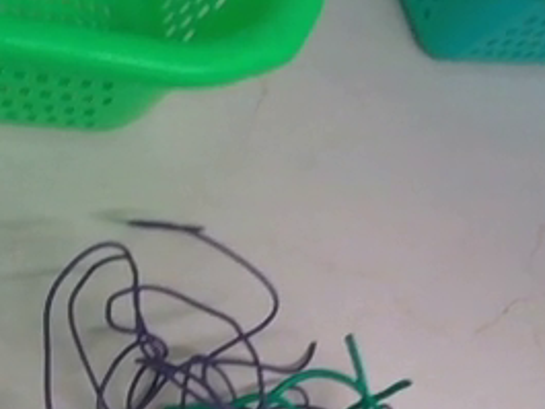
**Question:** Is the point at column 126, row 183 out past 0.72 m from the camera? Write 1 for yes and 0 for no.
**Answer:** 0

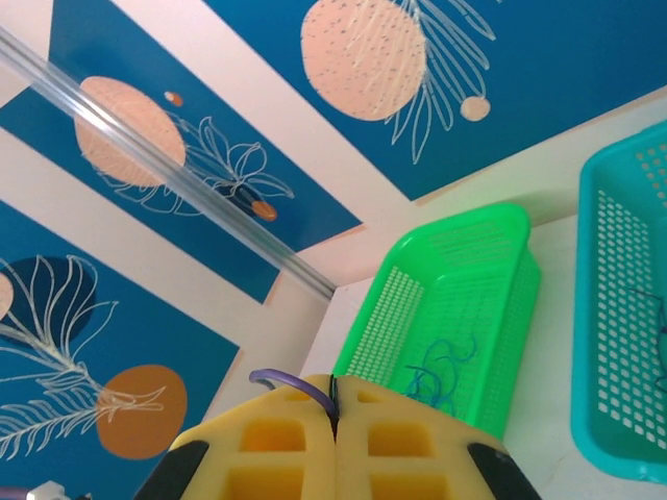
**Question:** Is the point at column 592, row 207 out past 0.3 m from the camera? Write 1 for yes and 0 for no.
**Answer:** 1

